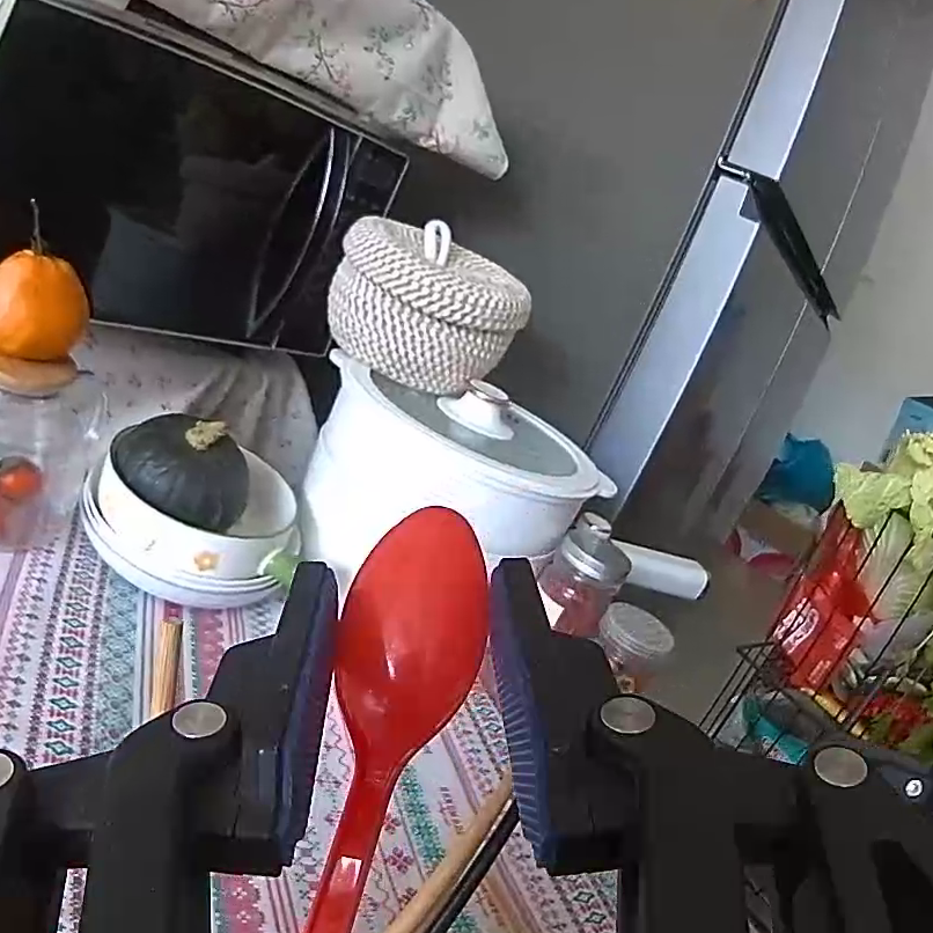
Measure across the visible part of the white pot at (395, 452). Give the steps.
Real size: about 21.1 cm
Edges: (311, 461), (570, 521)
Apparent size = sqrt((570 - 311)^2 + (521 - 461)^2) = 266 px
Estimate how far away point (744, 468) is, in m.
1.246
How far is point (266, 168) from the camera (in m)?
0.637
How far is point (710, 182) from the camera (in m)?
0.724
